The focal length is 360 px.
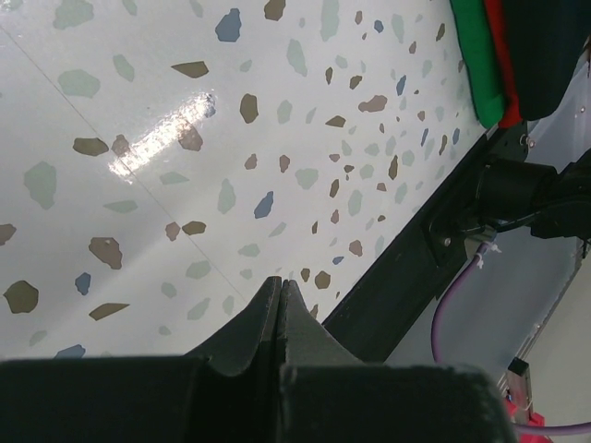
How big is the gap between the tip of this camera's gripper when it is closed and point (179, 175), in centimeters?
8.7

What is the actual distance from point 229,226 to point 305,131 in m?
0.08

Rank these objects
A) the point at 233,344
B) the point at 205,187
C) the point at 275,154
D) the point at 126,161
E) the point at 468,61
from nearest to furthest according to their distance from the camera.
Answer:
the point at 233,344 < the point at 126,161 < the point at 205,187 < the point at 275,154 < the point at 468,61

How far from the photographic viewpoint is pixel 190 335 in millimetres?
224

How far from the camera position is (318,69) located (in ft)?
0.75

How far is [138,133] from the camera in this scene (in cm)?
17.3

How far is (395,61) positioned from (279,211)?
146mm

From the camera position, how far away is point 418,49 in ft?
0.92

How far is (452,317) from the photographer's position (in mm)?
453

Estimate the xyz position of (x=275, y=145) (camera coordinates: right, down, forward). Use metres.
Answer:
(-0.016, -0.049, 0.224)

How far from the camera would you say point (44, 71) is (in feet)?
0.47

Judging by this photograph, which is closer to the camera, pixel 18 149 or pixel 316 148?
pixel 18 149

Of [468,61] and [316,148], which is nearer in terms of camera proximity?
[316,148]

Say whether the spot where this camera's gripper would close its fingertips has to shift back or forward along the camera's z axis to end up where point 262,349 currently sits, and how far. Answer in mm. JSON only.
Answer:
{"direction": "back", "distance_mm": 71}

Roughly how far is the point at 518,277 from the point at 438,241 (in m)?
0.30

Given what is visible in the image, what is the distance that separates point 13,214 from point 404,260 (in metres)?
0.30

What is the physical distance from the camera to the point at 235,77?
7.69 inches

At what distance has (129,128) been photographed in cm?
17.0

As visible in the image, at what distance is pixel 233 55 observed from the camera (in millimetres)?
191

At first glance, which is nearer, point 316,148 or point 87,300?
point 87,300

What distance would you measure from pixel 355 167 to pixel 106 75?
174mm

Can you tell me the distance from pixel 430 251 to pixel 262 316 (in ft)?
1.01

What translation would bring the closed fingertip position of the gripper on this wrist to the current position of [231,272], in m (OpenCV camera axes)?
(-0.037, 0.006, 0.082)

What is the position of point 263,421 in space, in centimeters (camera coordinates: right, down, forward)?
(-0.7, 3.4, 6.2)

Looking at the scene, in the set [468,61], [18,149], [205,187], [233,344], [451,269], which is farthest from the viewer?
[451,269]

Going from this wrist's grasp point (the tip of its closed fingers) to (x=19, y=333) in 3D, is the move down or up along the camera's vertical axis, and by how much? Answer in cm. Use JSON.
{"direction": "down", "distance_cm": 2.6}

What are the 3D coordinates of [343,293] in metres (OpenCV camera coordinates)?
(0.036, 0.059, 0.308)
